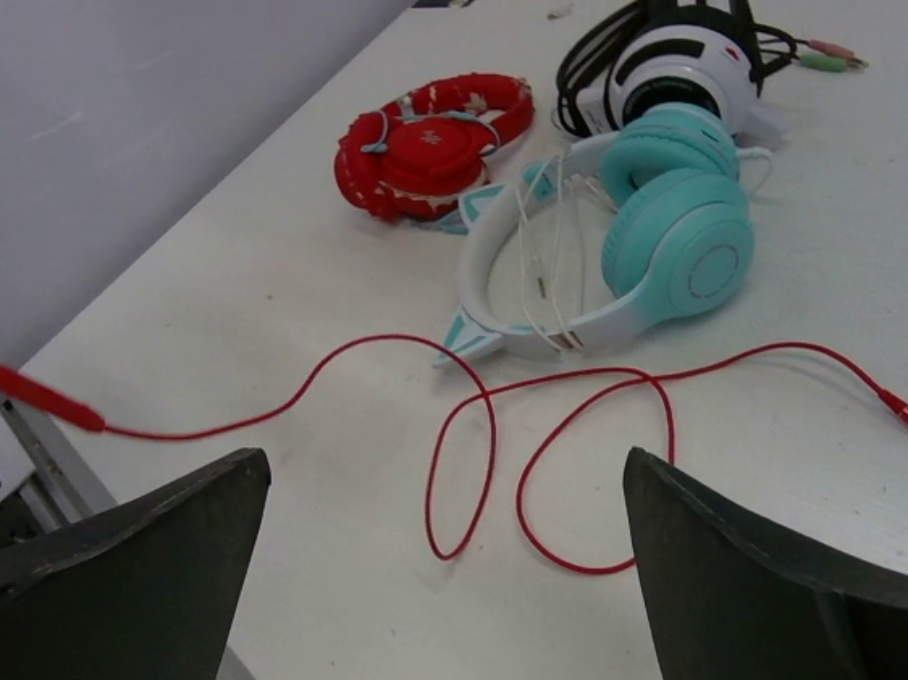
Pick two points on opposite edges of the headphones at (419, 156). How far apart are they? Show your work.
Physical span ≈ 18.1 cm
Edges: (343, 193), (532, 104)
Apparent span = √((532 - 343)² + (193 - 104)²) = 209 px
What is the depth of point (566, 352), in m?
0.39
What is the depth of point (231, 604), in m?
0.13
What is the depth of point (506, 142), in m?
0.54
